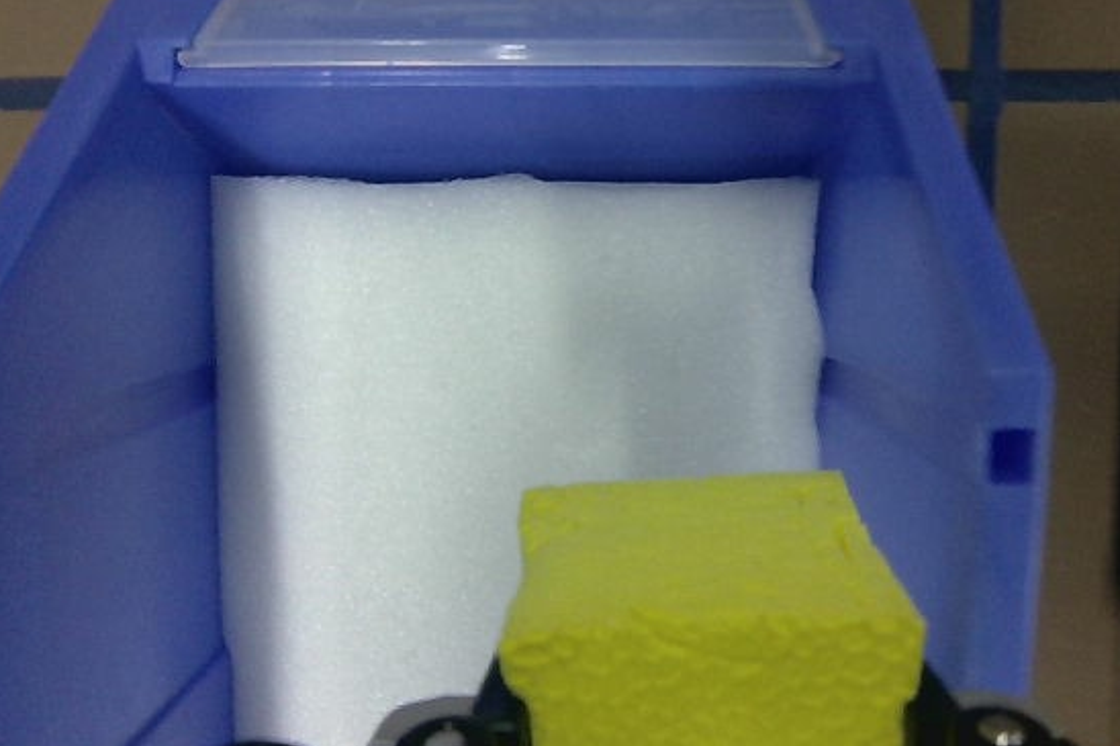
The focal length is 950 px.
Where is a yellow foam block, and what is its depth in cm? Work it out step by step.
Position in the image: (712, 636)
Opposite edges: (505, 633), (922, 633)
Apparent span = 922 - 505 = 417 px
Physical span ≈ 5.3 cm
Depth = focal length * physical span / apparent span = 950 * 5.3 / 417 = 12.1 cm
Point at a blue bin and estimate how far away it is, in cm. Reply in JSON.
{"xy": [95, 661], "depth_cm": 21.2}
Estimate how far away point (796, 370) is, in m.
0.272
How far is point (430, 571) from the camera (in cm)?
27.7
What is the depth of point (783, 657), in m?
0.120
